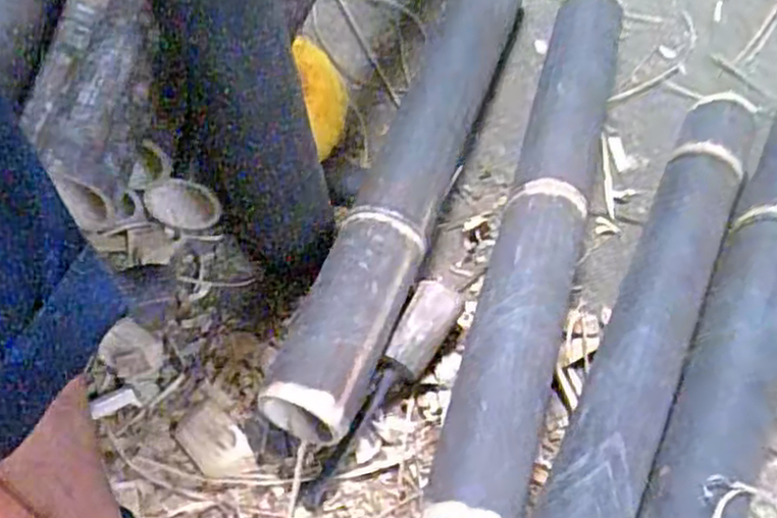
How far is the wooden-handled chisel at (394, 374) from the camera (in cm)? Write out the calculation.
Edge pixels: (444, 283), (313, 510)
Real size ≈ 21.0 cm
Size in the image = √((444 - 313)² + (510 - 283)²) = 262 px
Focal length ≈ 760 px
Distance from the camera = focal length × real size / size in the image = 760 × 21.0 / 262 = 60.9 cm
